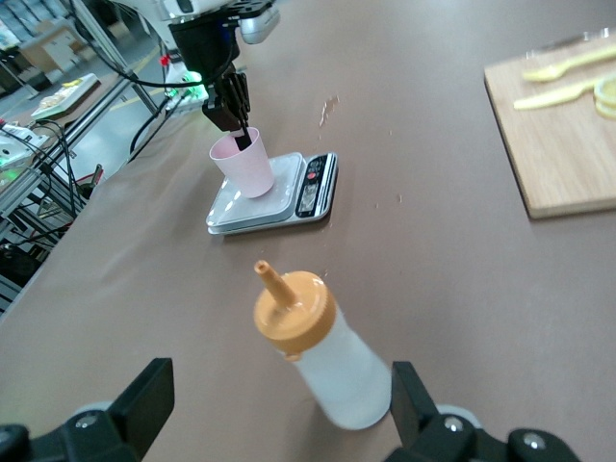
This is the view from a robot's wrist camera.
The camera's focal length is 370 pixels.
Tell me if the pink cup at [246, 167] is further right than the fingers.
no
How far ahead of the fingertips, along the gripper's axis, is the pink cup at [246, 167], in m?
Approx. 0.373 m.
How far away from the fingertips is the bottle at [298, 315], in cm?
7.2 cm.
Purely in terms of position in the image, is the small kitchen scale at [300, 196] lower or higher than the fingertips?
In the image, the small kitchen scale at [300, 196] appears higher than the fingertips.
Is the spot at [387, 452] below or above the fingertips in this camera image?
The spot at [387, 452] appears below the fingertips in the camera image.
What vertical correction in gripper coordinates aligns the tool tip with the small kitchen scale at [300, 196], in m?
Move the gripper 0.067 m up.
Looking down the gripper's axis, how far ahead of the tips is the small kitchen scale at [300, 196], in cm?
I'd say 40.1 cm.
